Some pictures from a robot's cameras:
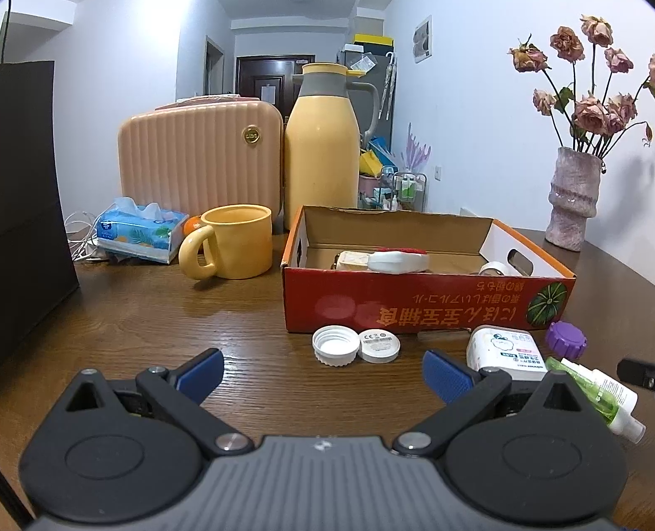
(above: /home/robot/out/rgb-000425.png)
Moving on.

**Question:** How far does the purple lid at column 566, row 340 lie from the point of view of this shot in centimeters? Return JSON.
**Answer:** {"estimate_cm": 25.7}

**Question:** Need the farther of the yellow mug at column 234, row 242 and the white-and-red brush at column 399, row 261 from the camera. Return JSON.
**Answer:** {"estimate": "yellow mug"}

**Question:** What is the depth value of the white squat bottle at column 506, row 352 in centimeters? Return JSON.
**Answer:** {"estimate_cm": 20.7}

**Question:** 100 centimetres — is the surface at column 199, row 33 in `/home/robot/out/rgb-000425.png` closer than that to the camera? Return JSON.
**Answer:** {"estimate": false}

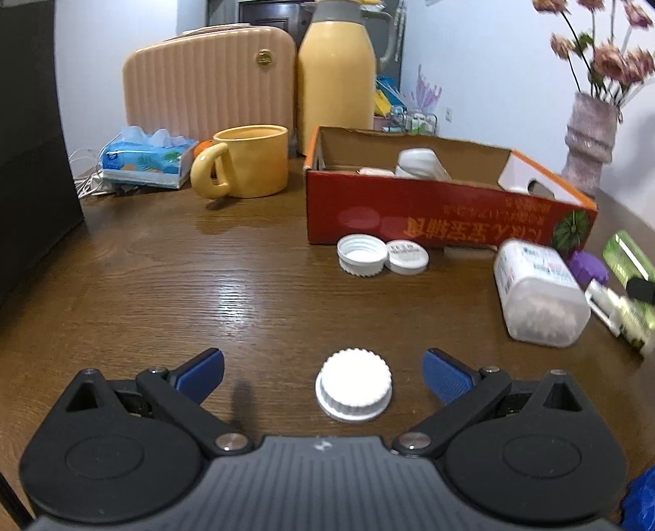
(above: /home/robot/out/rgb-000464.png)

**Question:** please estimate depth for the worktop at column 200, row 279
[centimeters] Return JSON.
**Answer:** {"estimate_cm": 24.0}

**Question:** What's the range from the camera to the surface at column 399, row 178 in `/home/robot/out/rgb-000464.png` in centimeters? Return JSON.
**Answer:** {"estimate_cm": 24.3}

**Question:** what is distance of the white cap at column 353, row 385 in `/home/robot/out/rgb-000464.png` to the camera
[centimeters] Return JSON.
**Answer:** {"estimate_cm": 14.8}

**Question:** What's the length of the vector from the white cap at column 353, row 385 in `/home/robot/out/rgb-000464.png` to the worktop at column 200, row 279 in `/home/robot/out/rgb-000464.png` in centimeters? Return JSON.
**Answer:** {"estimate_cm": 15.6}

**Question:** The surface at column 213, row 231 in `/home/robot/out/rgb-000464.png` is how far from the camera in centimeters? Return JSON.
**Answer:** {"estimate_cm": 30.4}

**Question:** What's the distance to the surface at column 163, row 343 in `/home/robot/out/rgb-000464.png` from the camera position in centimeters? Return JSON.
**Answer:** {"estimate_cm": 18.3}

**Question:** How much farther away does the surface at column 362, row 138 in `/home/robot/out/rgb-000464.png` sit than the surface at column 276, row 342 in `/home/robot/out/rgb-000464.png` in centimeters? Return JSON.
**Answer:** {"estimate_cm": 24.6}

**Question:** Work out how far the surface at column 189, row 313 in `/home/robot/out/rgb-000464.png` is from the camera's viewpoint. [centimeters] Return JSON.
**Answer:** {"estimate_cm": 20.8}

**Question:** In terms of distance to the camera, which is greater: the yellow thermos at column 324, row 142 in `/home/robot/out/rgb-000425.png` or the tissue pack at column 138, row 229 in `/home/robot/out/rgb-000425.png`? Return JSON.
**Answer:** {"estimate": "yellow thermos"}

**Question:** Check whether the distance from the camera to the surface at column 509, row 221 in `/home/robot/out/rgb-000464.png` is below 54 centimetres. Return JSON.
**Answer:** {"estimate": true}

